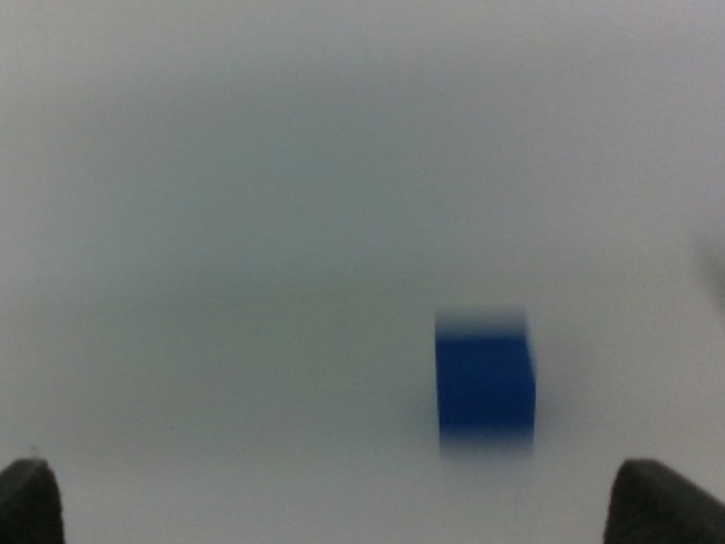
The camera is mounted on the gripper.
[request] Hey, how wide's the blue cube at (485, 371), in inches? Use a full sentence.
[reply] The blue cube at (485, 371) measures 1.9 inches across.
